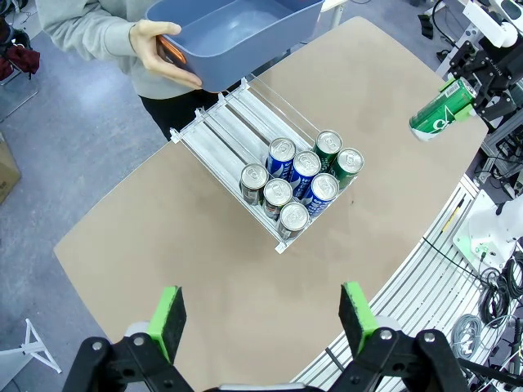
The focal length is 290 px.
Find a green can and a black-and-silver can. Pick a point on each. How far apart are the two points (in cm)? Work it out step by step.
Green can: at (347, 165), depth: about 53.2 cm
Black-and-silver can: at (279, 189), depth: about 52.9 cm
Offset across the image: about 13.7 cm
Depth offset = 53.2 - 52.9 = 0.3 cm
Straight-line distance = sqrt(offset across the image^2 + depth offset^2) = sqrt(13.7^2 + 0.3^2) = 13.7 cm
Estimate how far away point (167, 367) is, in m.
0.080
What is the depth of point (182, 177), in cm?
66.3
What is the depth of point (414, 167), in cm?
69.1
